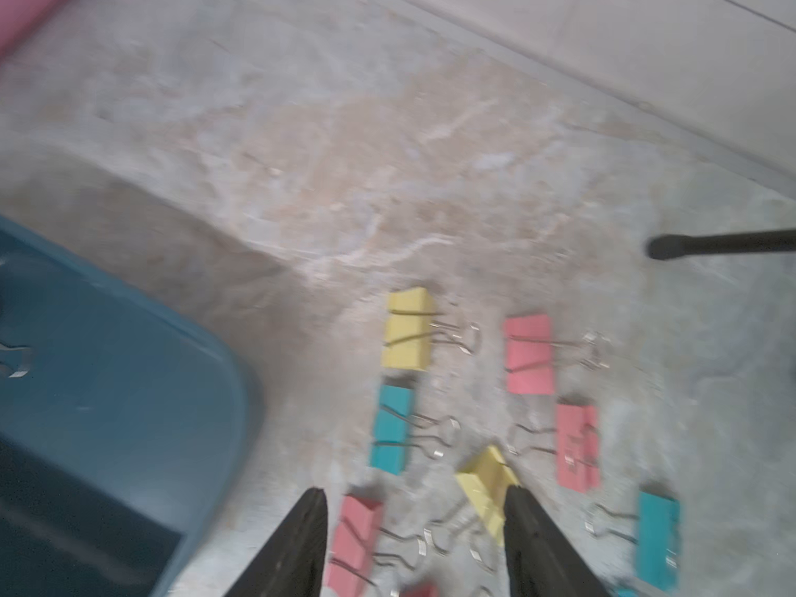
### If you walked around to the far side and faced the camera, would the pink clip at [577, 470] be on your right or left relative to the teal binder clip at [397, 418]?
left

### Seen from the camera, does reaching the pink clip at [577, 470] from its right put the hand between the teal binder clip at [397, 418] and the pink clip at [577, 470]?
no

